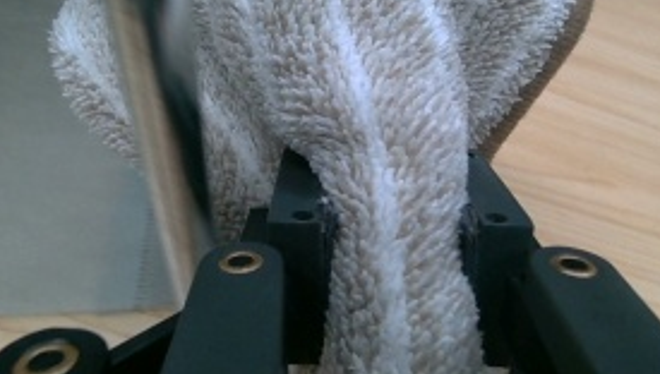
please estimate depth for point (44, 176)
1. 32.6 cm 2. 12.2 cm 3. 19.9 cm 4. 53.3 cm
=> 3
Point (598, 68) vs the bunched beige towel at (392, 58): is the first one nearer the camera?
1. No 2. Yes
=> 1
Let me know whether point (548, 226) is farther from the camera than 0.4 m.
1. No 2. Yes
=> 1
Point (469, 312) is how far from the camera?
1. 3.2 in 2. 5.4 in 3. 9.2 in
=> 1
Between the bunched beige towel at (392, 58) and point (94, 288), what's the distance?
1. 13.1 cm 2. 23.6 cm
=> 1
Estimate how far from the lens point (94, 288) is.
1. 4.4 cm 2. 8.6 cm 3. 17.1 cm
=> 3
